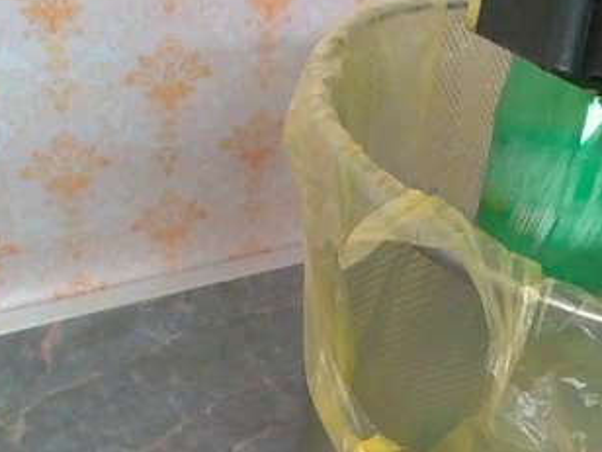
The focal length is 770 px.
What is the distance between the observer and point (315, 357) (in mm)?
338

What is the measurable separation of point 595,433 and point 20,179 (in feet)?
1.415

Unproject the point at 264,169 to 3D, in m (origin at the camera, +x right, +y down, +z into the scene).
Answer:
(-0.027, -0.045, 0.643)

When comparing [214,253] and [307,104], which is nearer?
[307,104]

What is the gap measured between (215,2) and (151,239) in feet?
0.637

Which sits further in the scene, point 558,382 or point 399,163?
point 399,163

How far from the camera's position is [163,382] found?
0.548 m

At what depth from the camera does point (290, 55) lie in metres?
0.590

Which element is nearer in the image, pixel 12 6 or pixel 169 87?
pixel 12 6

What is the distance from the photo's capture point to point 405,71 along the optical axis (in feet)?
1.345

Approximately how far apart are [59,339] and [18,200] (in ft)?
0.328

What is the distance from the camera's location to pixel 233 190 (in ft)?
2.106

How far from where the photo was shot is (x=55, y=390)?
53.2 cm

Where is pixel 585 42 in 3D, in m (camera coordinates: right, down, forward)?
(0.072, -0.047, 0.193)

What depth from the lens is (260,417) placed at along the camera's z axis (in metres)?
0.534

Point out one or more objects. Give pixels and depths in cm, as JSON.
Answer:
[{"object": "bin", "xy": [331, 198], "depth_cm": 27.7}]

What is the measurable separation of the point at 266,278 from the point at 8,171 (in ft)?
0.681

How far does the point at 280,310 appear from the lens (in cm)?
61.9
